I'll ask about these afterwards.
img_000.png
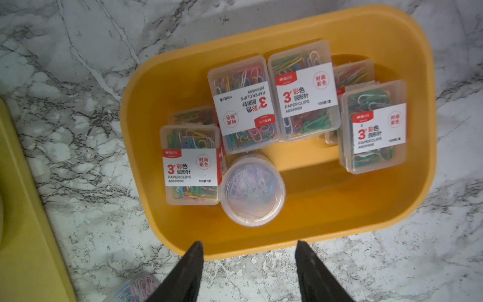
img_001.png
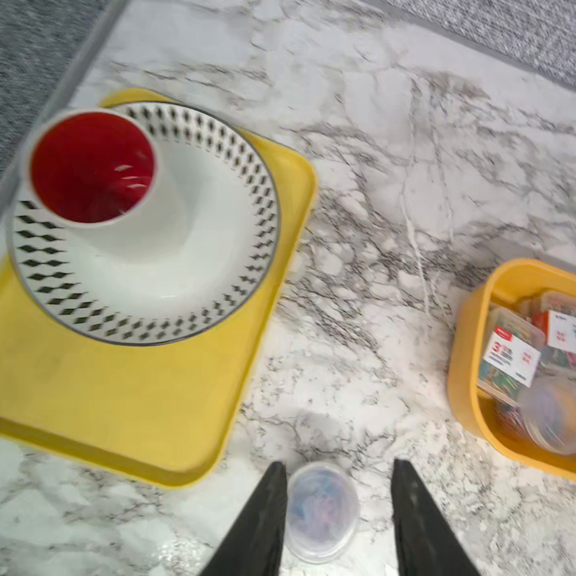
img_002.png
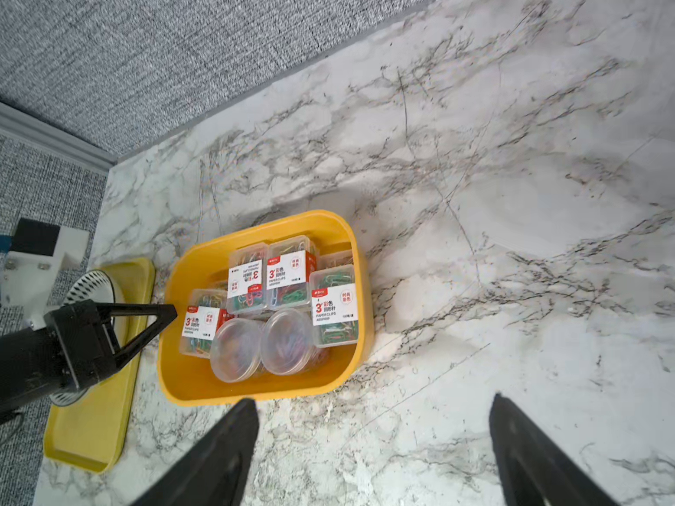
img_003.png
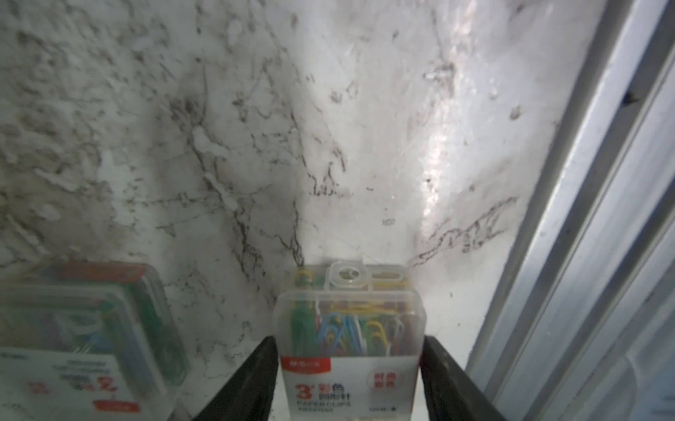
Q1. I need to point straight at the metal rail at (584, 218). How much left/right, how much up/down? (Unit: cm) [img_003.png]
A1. 8.7 cm right / 4.8 cm up

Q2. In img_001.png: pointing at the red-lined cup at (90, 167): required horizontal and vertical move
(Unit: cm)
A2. 18.4 cm left / 5.8 cm up

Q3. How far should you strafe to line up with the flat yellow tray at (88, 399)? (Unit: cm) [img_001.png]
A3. 19.8 cm left

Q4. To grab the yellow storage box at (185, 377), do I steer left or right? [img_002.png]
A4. Left

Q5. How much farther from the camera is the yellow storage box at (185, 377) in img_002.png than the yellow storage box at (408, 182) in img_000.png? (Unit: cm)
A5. 17.3 cm

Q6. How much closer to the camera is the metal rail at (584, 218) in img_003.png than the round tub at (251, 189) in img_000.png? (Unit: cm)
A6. 6.3 cm

